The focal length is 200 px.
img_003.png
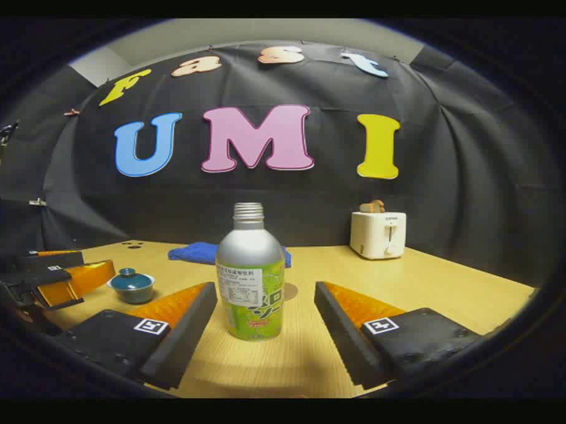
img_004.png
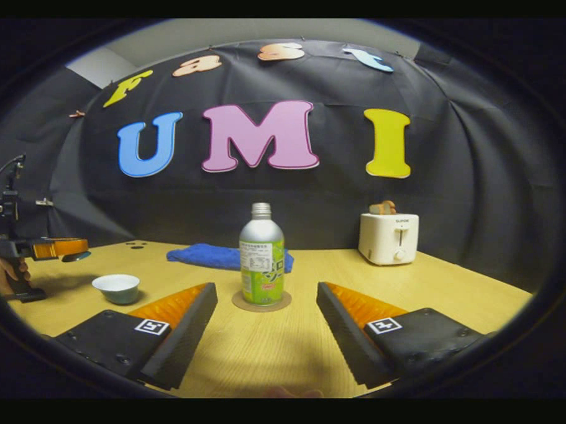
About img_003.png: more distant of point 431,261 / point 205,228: point 205,228
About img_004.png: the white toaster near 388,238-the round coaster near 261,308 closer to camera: round coaster
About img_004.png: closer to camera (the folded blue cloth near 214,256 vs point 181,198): folded blue cloth near 214,256
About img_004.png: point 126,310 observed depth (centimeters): 19.7
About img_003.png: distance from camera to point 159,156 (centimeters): 58.1
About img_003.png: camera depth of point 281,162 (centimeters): 62.7
